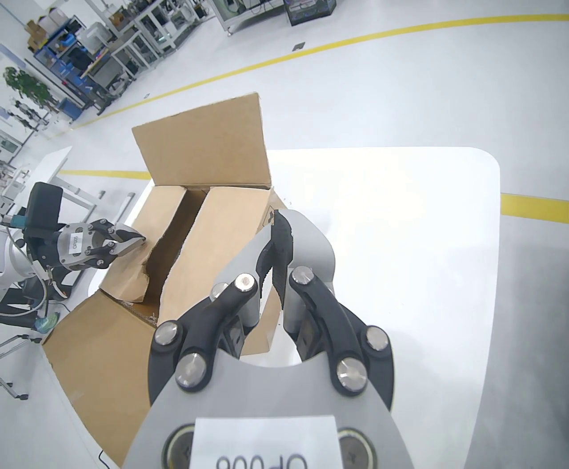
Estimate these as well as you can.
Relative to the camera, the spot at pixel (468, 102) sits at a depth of 1.07 m.
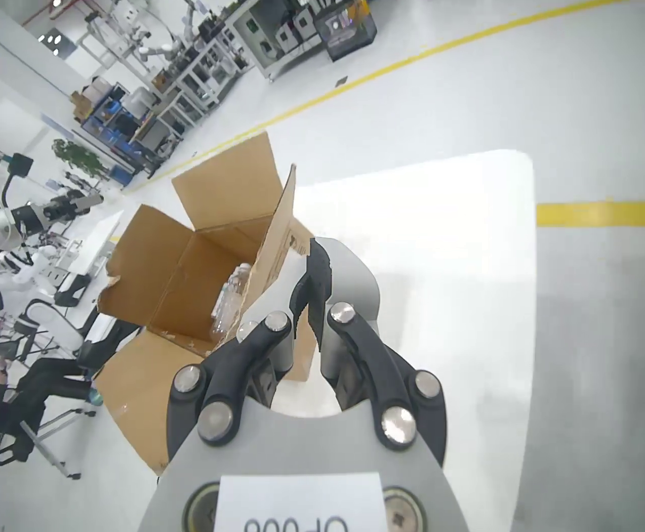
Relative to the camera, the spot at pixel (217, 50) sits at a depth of 3.90 m.
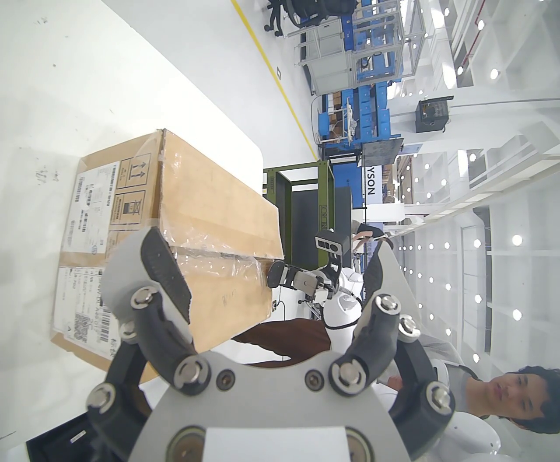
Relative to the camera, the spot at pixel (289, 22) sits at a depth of 2.67 m.
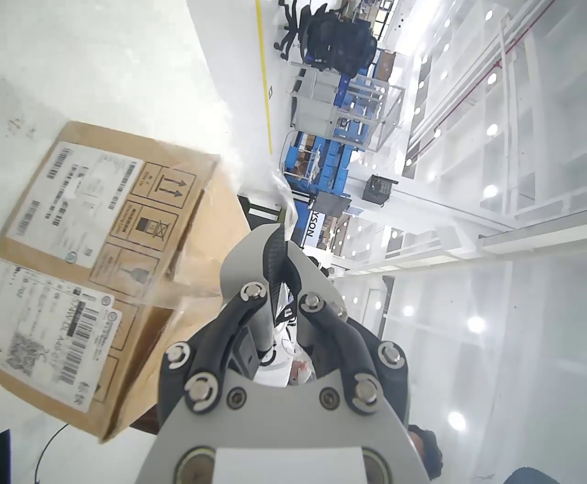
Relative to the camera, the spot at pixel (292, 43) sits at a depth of 2.45 m.
